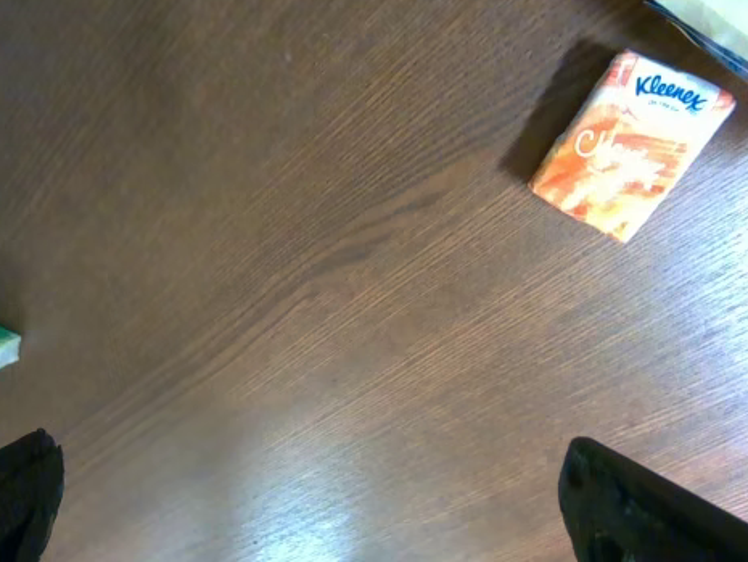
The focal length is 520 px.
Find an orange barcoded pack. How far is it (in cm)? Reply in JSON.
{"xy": [655, 111], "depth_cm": 23.2}
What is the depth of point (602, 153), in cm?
24.3
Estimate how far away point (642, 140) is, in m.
0.24
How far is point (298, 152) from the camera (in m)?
0.31
